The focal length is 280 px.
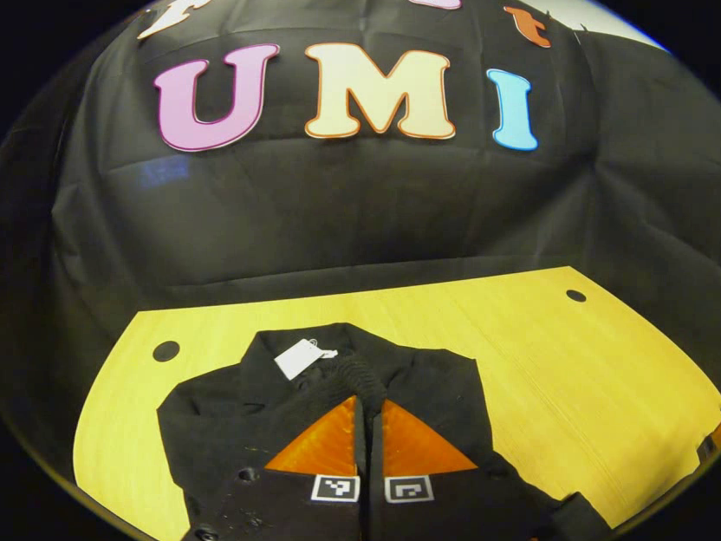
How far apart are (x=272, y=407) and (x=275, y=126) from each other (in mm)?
557

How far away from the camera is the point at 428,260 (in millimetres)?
690

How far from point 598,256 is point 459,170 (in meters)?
0.474

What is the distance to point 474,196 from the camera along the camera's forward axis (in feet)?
1.982

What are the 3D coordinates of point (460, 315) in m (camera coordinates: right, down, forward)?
(0.171, 0.086, 0.442)

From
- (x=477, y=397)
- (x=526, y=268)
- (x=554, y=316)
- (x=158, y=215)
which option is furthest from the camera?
(x=526, y=268)

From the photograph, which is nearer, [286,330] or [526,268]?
[286,330]

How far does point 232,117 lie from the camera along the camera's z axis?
443 mm

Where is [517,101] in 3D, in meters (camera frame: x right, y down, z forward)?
(0.381, -0.488, 0.472)

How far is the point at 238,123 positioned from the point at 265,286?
434 millimetres

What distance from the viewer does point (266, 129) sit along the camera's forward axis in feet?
1.547

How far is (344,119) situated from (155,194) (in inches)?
18.39

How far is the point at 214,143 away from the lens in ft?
1.522

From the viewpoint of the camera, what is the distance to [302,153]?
511 millimetres

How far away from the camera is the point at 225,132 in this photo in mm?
457

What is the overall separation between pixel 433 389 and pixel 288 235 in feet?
1.539

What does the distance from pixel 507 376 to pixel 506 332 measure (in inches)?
4.15

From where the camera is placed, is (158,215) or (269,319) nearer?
(269,319)

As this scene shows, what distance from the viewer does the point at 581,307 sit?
434mm

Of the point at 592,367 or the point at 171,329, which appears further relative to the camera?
the point at 171,329

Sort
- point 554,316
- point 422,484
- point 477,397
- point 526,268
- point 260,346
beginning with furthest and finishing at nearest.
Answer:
point 526,268
point 554,316
point 260,346
point 477,397
point 422,484

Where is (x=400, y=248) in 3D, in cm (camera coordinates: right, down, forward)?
(9.8, -6.2, 66.2)

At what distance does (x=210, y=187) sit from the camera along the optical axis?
0.509 m
